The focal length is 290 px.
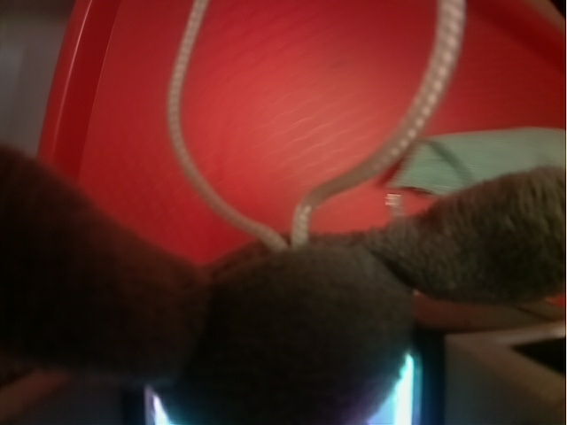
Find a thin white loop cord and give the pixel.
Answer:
(416, 115)

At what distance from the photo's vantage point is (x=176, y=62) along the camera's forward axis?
0.530 feet

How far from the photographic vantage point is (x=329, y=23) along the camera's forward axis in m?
0.160

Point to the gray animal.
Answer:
[302, 327]

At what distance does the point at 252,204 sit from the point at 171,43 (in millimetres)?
102

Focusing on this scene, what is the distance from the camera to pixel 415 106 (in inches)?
6.71

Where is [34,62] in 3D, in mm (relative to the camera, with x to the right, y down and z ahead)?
(-151, -99, 170)

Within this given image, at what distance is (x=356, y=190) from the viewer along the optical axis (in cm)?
17.9

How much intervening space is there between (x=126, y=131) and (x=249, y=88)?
3.00 inches

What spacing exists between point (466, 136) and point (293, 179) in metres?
0.100

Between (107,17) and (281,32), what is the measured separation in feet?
0.322

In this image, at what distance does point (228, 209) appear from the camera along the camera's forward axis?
17.8 cm

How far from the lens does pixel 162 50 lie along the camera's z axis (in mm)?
160

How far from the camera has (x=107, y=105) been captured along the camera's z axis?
0.541ft

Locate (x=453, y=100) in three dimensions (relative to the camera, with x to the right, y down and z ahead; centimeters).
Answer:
(11.1, -7.0, 16.9)

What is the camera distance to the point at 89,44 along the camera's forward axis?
0.151m
